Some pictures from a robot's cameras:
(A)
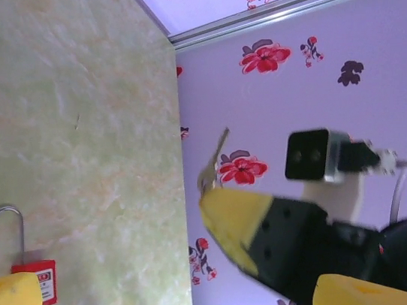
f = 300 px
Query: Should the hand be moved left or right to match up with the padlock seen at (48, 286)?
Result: left
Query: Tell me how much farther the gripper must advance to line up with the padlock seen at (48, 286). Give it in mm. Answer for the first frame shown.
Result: about 138 millimetres
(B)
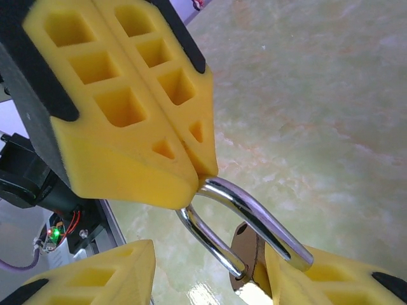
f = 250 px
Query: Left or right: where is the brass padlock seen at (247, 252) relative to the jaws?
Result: right
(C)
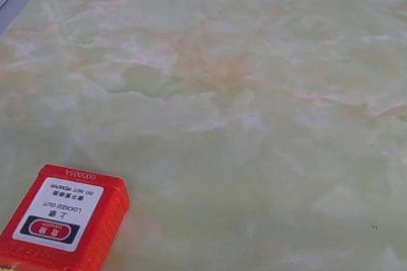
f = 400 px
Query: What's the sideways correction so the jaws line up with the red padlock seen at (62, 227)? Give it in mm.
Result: 63 millimetres left
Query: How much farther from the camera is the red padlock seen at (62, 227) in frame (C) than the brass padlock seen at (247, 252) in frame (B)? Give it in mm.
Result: 59 millimetres
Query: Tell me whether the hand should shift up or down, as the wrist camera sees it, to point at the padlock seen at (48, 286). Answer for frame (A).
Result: down
